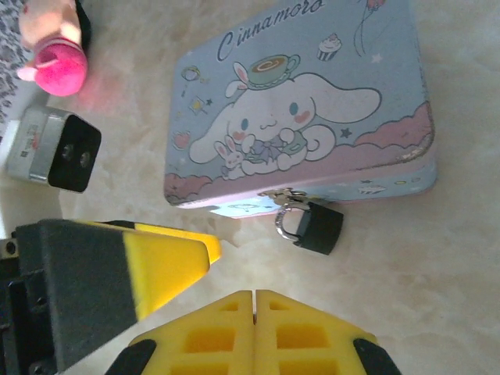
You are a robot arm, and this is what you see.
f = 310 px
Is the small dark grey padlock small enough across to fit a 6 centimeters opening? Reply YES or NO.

YES

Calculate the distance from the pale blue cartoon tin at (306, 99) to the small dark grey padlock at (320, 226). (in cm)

8.5

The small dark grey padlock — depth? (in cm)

20.9

